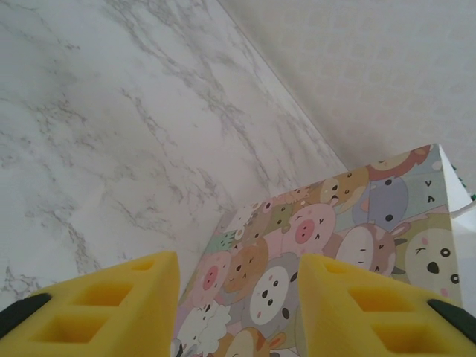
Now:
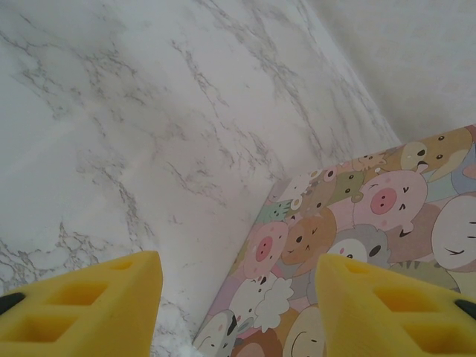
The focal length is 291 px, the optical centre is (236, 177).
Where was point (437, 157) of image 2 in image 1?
[345, 192]
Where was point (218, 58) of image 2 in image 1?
[167, 102]
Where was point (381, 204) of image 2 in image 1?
[303, 234]
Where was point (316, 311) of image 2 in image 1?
[247, 333]
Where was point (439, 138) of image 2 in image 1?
[348, 175]
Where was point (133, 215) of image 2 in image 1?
[82, 254]
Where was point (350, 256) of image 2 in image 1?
[276, 282]
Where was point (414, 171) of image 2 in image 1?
[328, 204]
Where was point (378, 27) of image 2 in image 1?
[316, 69]
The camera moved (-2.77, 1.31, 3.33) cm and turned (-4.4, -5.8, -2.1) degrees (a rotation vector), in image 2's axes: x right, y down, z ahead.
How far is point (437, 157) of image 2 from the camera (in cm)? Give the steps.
In image 1: (345, 192)
Lens distortion: small
Corrected for the turn = (345, 192) rotated by (4.4, 5.8, 2.1) degrees = (380, 175)
Shift in x = 380 - 437 = -57 px
Pixels from centre = 380 - 236 = 144 px
Depth = (focal length × move right - pixels from centre × move ahead) / shift = (291 × (-2.77) - 144 × 3.33) / (-57) = (-806.07 - 479.52) / (-57) = -1285.59 / (-57) = 22.6 cm
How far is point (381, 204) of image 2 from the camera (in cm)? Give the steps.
In image 1: (303, 234)
Lens distortion: small
Corrected for the turn = (303, 234) rotated by (4.4, 5.8, 2.1) degrees = (332, 215)
Shift in x = 332 - 381 = -49 px
Pixels from centre = 332 - 236 = 96 px
Depth = (focal length × move right - pixels from centre × move ahead) / shift = (291 × (-2.77) - 96 × 3.33) / (-49) = (-806.07 - 319.68) / (-49) = -1125.75 / (-49) = 23.0 cm
